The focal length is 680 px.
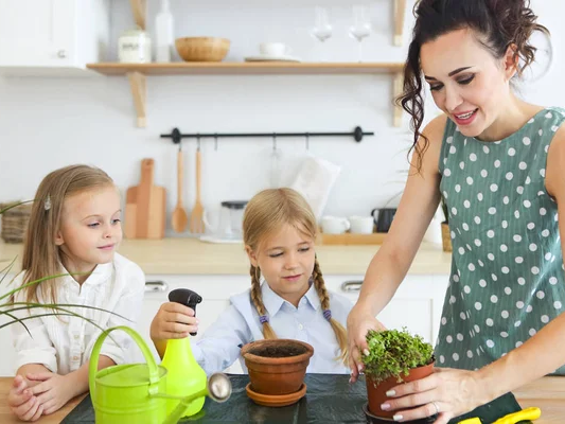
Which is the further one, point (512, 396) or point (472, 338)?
point (472, 338)

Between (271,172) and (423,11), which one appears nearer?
(423,11)

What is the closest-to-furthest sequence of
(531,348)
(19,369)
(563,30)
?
(531,348)
(19,369)
(563,30)

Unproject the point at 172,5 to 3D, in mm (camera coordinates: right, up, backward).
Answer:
(-502, 939, -3107)

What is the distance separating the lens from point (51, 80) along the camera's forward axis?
3.14 metres

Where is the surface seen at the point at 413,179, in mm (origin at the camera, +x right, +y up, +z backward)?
(298, 73, -1557)

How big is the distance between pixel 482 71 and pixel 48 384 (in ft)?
3.11

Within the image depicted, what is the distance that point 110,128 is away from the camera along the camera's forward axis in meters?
3.16

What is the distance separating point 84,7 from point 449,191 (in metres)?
1.92

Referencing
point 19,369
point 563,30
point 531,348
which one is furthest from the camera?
point 563,30

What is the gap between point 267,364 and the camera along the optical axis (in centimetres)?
112

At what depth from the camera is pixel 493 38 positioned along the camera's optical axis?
49.2 inches

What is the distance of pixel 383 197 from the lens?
320cm

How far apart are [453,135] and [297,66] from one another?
1410 mm

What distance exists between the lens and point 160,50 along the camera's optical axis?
2.99m

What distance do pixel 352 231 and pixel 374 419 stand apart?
1961 mm

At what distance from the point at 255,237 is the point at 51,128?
1877 millimetres

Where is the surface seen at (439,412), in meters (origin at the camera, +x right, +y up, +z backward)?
(0.24, -0.31, -1.05)

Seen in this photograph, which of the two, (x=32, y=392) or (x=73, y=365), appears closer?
(x=32, y=392)

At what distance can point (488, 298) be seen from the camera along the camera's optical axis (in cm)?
147

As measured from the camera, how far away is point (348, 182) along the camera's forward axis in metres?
3.19

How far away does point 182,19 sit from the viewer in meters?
3.11

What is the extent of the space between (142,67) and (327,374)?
1930 mm
